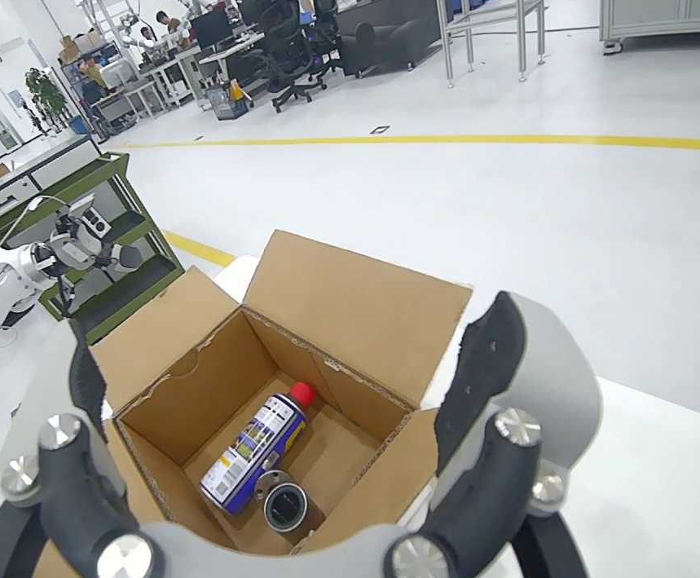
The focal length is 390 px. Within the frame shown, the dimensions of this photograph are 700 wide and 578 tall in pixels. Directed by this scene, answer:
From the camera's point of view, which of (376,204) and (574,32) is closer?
(376,204)

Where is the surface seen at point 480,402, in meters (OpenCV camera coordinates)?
(0.028, 0.025, 0.088)

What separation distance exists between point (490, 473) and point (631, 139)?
250.1 centimetres

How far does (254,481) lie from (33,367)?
2211mm

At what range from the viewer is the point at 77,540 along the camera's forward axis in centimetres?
5.4

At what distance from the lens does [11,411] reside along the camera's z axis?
65.94 inches

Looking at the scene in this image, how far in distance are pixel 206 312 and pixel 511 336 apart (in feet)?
1.727

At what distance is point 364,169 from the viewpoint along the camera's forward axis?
263.0 cm

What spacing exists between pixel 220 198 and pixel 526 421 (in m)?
3.146

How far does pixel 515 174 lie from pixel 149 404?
2092 mm

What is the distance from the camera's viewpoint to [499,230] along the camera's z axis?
1.807m

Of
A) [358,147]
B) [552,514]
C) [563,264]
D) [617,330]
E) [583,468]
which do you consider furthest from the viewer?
[358,147]

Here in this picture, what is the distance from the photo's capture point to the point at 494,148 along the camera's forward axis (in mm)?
2360

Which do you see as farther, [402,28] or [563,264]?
[402,28]

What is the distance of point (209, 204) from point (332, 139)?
1.133 meters

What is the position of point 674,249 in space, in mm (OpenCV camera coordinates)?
(1119, -137, 1454)

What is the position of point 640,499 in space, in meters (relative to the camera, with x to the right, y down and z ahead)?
(0.289, 0.209, 0.402)

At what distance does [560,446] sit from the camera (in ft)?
0.267

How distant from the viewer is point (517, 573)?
0.385 metres

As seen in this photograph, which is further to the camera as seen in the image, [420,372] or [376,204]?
[376,204]

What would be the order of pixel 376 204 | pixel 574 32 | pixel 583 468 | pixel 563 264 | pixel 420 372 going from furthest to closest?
1. pixel 574 32
2. pixel 376 204
3. pixel 563 264
4. pixel 583 468
5. pixel 420 372

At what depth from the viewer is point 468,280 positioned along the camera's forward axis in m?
1.627

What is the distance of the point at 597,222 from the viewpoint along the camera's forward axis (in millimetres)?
1664
